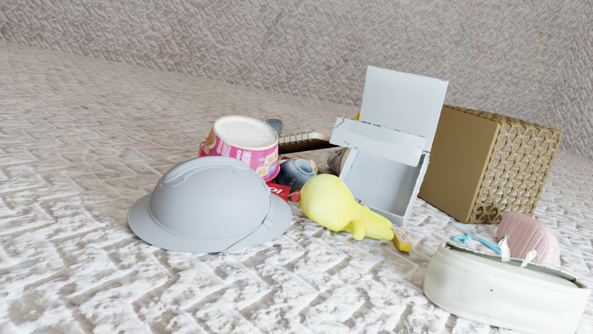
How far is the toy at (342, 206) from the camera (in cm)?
81.0
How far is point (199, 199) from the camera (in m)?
0.622
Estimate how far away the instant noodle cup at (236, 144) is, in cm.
90.0
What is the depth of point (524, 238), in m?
0.817
